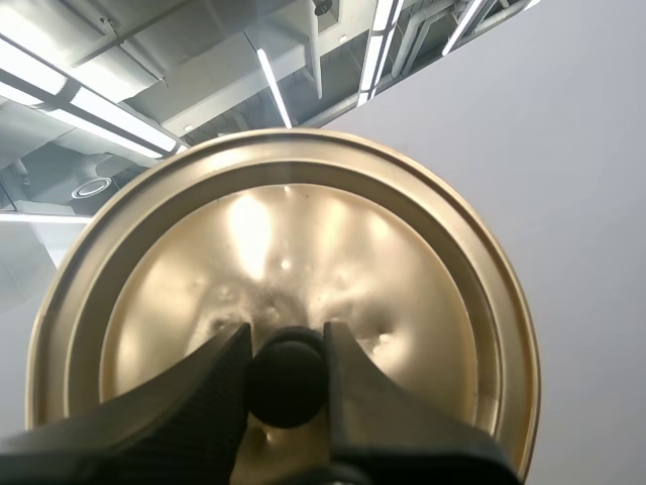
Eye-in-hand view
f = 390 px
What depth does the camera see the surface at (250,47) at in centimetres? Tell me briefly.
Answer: It's roughly 315 centimeters from the lens.
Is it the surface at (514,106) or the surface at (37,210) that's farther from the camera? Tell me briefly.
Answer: The surface at (37,210) is more distant.
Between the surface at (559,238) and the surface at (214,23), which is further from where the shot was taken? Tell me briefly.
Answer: The surface at (214,23) is further.
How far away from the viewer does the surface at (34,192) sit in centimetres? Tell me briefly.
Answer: 319 centimeters.
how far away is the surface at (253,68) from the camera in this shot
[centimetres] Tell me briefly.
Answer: Approximately 342 centimeters.
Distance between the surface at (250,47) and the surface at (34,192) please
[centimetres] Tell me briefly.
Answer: About 213 centimeters apart.
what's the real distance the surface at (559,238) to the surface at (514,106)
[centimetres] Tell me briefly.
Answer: Somewhere around 14 centimeters.
